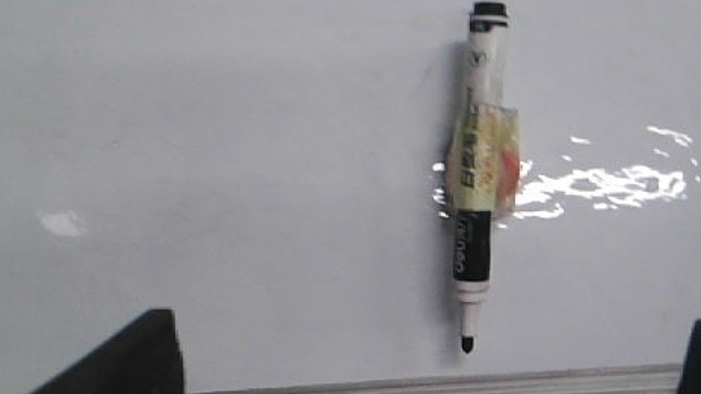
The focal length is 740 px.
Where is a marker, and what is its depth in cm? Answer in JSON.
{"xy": [479, 159], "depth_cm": 27.9}
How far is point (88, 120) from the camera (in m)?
0.297
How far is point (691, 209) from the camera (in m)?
0.312
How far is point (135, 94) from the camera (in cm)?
29.8
